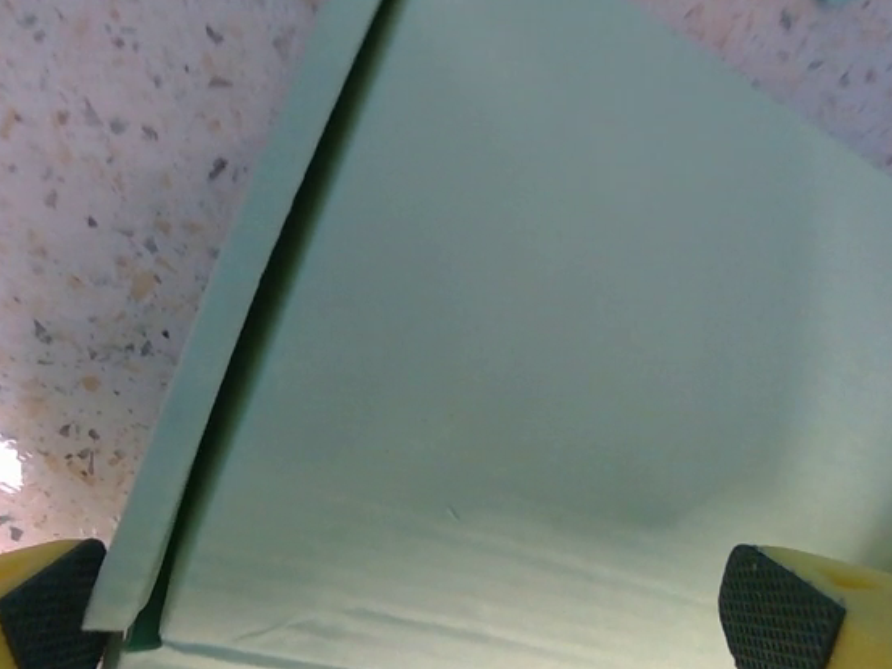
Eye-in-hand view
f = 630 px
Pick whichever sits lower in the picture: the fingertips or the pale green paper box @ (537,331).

the fingertips

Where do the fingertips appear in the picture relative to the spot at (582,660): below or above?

above

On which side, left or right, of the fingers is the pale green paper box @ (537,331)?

right

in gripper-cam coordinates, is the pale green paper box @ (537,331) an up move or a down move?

up

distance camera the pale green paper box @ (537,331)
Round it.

~4 inches

